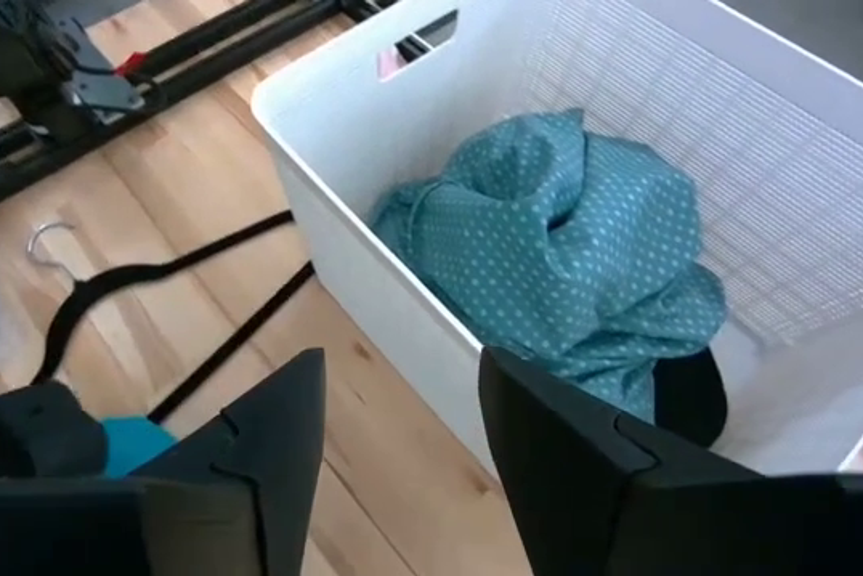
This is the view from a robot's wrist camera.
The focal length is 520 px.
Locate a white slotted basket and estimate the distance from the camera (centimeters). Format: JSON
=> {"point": [336, 161], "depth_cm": 40.5}
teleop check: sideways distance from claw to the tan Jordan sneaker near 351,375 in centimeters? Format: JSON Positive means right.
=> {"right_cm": null}
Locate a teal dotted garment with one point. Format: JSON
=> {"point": [578, 241]}
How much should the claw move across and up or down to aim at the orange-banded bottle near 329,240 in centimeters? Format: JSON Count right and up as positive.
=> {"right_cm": null, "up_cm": null}
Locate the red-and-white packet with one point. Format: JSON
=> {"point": null}
